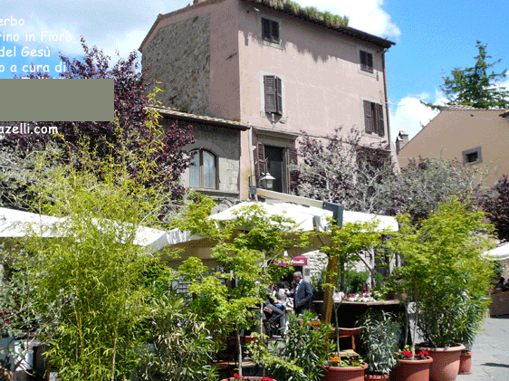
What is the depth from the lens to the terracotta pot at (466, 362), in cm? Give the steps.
Edge pixels: (466, 350), (464, 374)
Physical size parallel to the image plane ≈ 37.9 cm
Size in pixels = sqrt((466 - 464)^2 + (374 - 350)^2) = 24 px
Focal length ≈ 520 px
Depth = focal length * physical size / size in pixels = 520 * 37.9 / 24 = 821.2 cm
